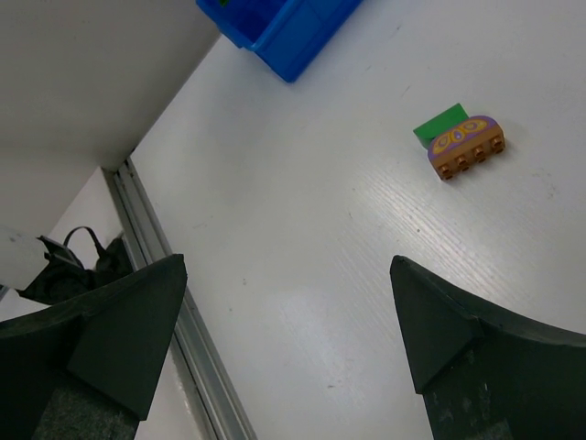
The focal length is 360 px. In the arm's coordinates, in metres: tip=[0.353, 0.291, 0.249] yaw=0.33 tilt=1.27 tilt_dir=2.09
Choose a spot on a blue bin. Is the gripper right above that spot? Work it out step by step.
Blue bin: at (287, 32)
Going straight down, the gripper lands at: (424, 311)
Gap right in the picture: about -0.109 m
Gap up in the picture: about 0.332 m
Picture right, in the arm's axes = (cos(yaw), sin(yaw)) = (cos(0.33), sin(0.33)) = (0.946, 0.324)
Picture up, in the arm's axes = (-sin(yaw), cos(yaw)) = (-0.324, 0.946)
Move = gap right * picture right + gap up * picture up = -0.109 * (0.946, 0.324) + 0.332 * (-0.324, 0.946) = (-0.211, 0.279) m
Goal = tip + move = (0.353, 0.291) + (-0.211, 0.279) = (0.142, 0.570) m
Distance to move = sqrt((-0.211)^2 + 0.279^2) = 0.350 m
Lined up (within 0.02 m)? 0.350 >= 0.02, so no
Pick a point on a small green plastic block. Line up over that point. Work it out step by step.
Small green plastic block: at (454, 115)
Going straight down, the gripper lands at: (424, 311)
Gap right in the picture: about 0.056 m
Gap up in the picture: about 0.170 m
Picture right, in the arm's axes = (cos(yaw), sin(yaw)) = (cos(0.33), sin(0.33)) = (0.946, 0.324)
Picture up, in the arm's axes = (-sin(yaw), cos(yaw)) = (-0.324, 0.946)
Move = gap right * picture right + gap up * picture up = 0.056 * (0.946, 0.324) + 0.170 * (-0.324, 0.946) = (-0.002, 0.179) m
Goal = tip + move = (0.353, 0.291) + (-0.002, 0.179) = (0.351, 0.470) m
Distance to move = sqrt((-0.002)^2 + 0.179^2) = 0.179 m
Lined up before the move (within 0.02 m)? 0.179 >= 0.02, so no
